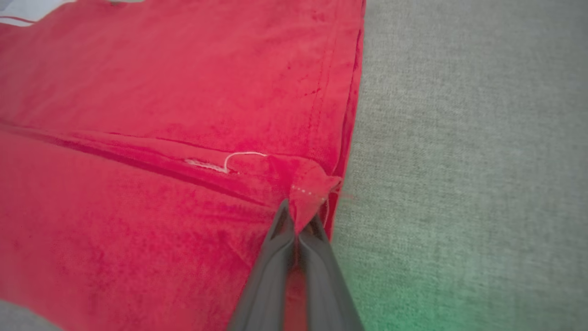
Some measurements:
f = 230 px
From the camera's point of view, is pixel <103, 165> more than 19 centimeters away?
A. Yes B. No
B
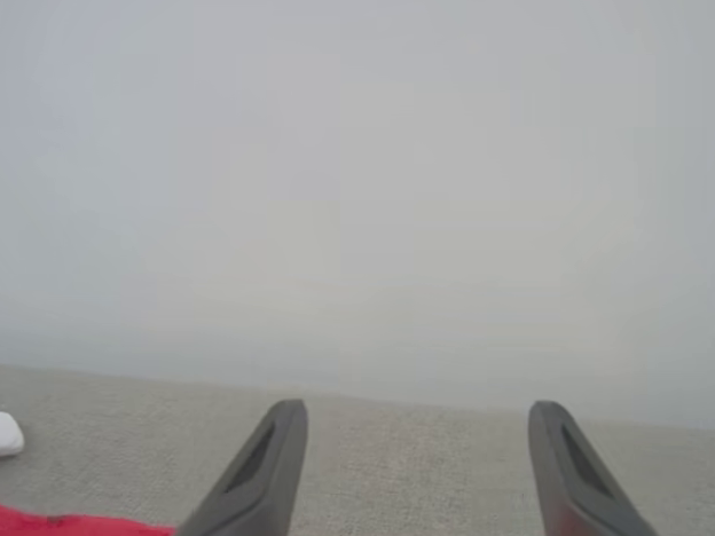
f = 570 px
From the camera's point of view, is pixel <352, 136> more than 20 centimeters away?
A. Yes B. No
A
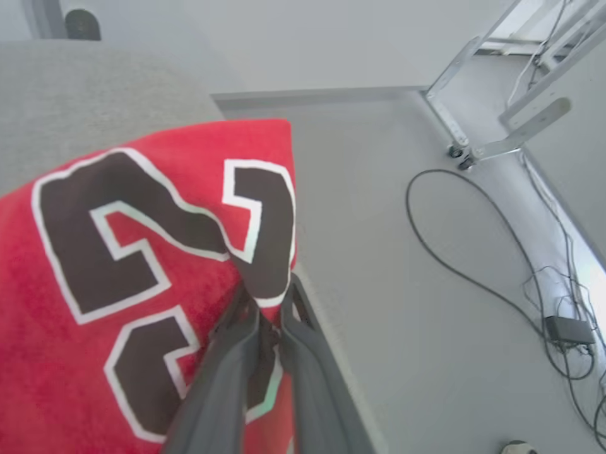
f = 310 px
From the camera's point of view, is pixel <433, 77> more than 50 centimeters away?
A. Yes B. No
A
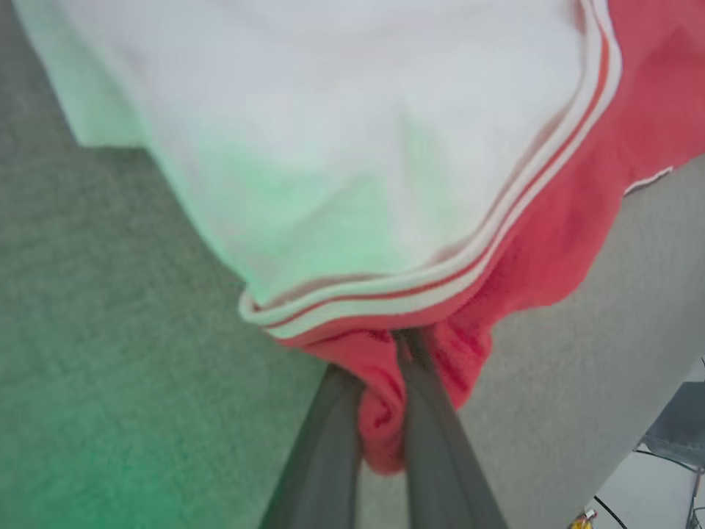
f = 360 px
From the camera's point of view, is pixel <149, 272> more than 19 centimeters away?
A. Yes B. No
B
